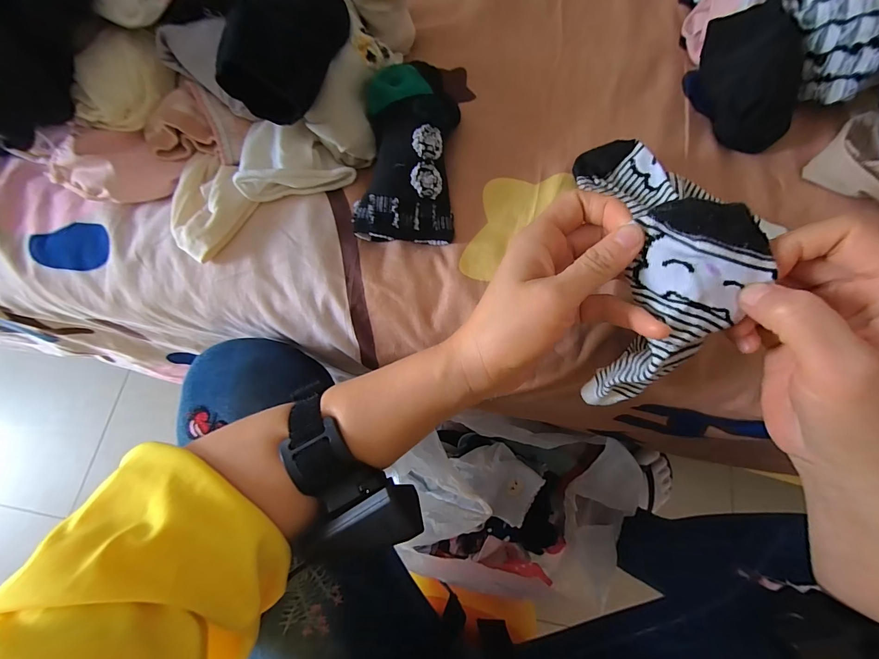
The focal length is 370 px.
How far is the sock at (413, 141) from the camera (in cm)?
27.4
